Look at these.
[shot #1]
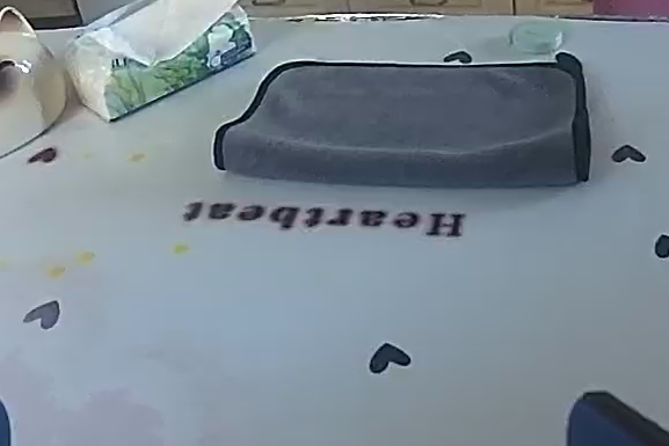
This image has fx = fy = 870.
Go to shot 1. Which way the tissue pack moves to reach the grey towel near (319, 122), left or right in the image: right.
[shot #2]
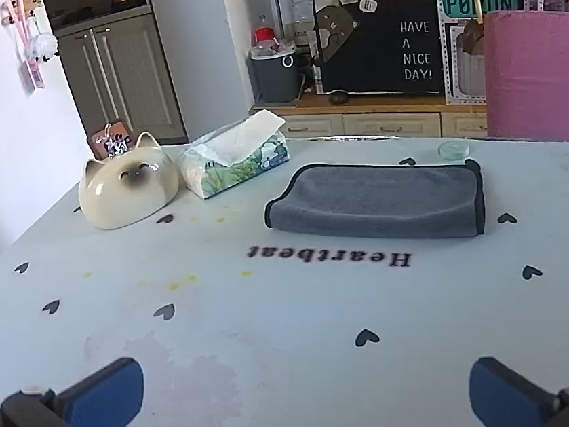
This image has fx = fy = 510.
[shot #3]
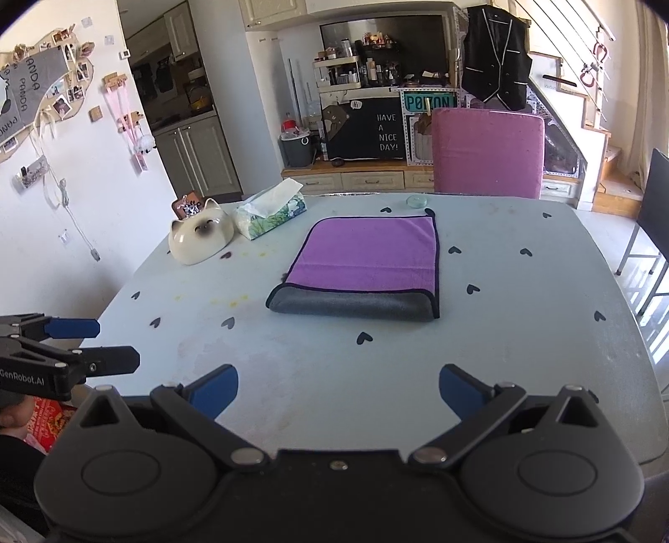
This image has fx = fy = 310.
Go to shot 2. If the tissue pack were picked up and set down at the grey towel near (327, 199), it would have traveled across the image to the right.
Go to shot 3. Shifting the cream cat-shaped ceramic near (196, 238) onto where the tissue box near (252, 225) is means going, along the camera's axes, 130 millimetres to the right, 33 millimetres up and 36 millimetres forward.
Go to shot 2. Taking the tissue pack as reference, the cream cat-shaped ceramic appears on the left side in the photo.
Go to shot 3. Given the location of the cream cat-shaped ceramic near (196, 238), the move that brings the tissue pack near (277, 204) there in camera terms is 187 millimetres to the left, 89 millimetres down and 59 millimetres back.
